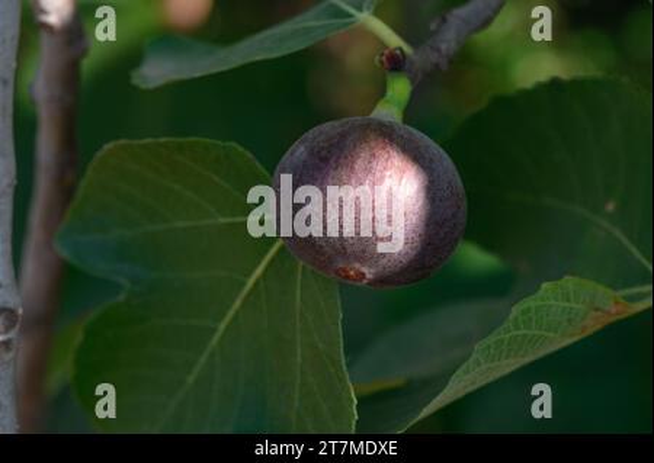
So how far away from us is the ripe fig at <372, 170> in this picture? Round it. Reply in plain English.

The distance from the camera to the ripe fig at <372, 170> comes out to 47 centimetres.

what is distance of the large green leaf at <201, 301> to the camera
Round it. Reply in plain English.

The distance from the camera to the large green leaf at <201, 301> comes out to 57 centimetres.

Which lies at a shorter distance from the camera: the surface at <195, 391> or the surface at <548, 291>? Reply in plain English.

The surface at <195, 391> and the surface at <548, 291> differ in depth, and the closer of them is the surface at <548, 291>.

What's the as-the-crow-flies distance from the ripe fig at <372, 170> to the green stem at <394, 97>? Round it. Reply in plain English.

The 3D distance between the ripe fig at <372, 170> and the green stem at <394, 97> comes to 4 centimetres.

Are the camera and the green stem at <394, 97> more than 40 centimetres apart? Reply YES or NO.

YES

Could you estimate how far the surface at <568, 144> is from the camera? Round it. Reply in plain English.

The camera is separated from the surface at <568, 144> by 62 centimetres.

